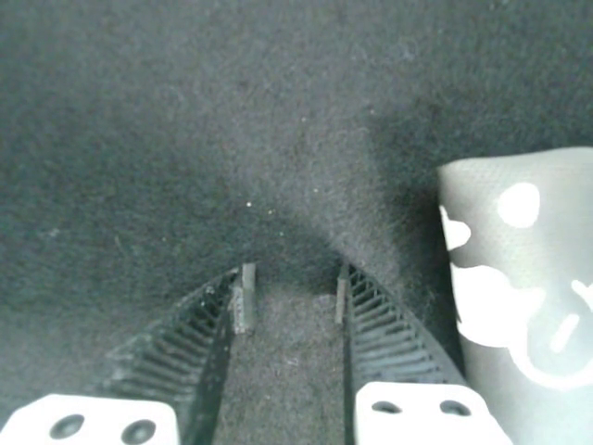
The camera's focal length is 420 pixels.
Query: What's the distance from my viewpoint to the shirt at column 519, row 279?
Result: 13.0 cm
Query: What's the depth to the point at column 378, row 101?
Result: 15.5 cm
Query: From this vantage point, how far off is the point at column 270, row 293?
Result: 15.8 cm
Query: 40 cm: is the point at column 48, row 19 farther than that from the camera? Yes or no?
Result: no
